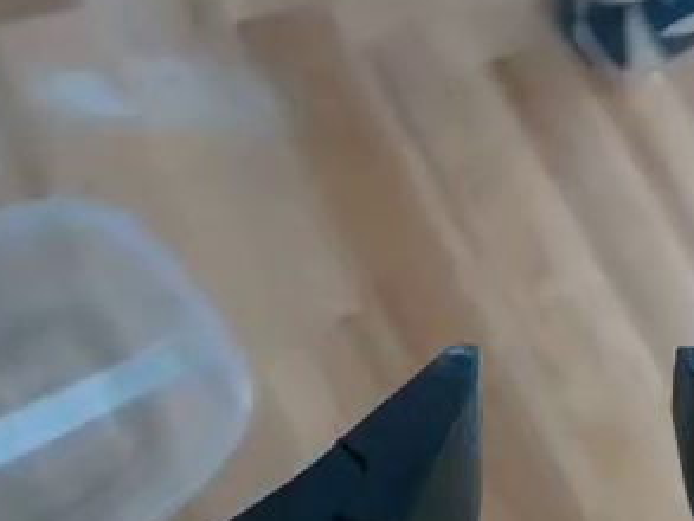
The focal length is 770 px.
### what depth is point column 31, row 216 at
I'd say 10.3 inches.

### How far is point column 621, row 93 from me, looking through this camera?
13.1 inches from the camera.

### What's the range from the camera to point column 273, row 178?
Looks like 11.1 inches.

